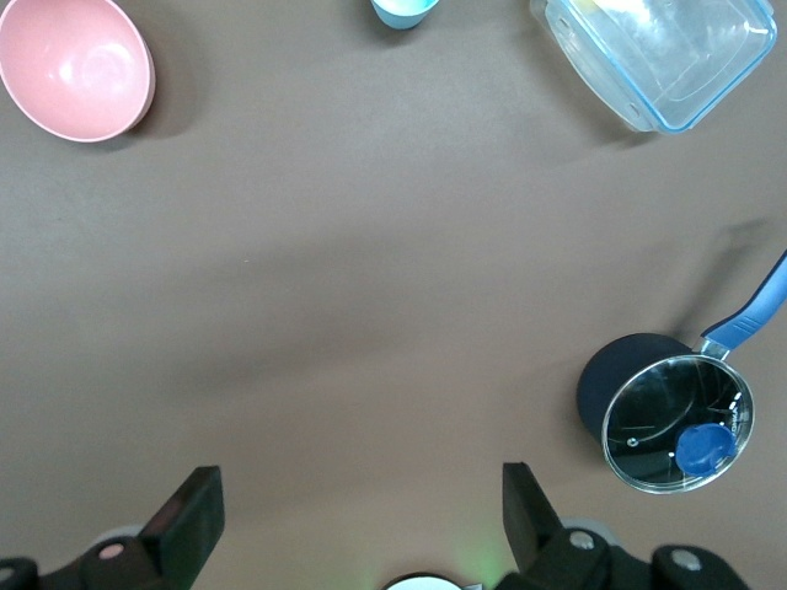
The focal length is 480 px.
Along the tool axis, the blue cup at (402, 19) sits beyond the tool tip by 31.4 centimeters.
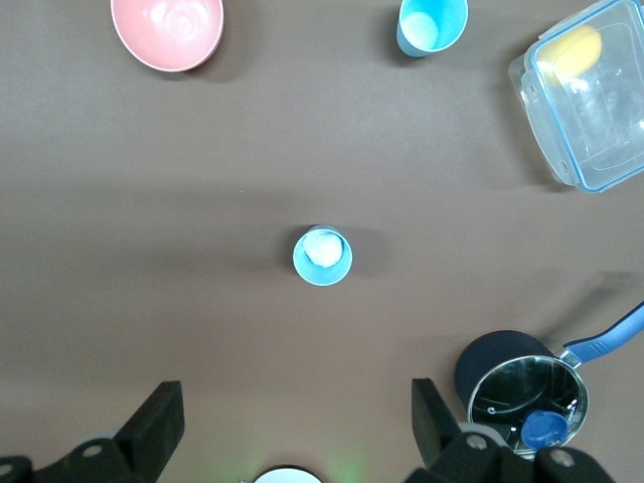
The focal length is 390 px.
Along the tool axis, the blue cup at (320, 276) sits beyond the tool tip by 37.7 centimeters.
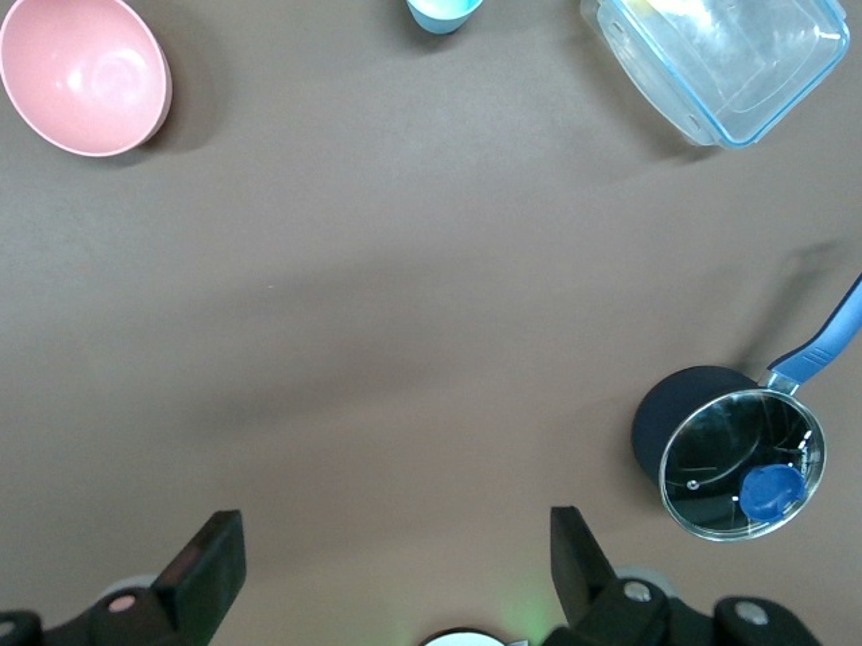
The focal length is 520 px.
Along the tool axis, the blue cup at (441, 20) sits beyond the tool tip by 31.1 centimeters.
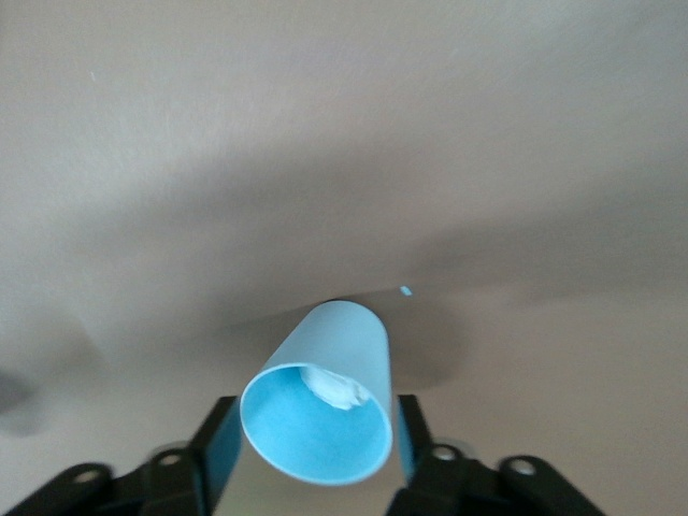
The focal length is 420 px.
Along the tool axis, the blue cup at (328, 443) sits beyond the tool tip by 3.8 centimeters.
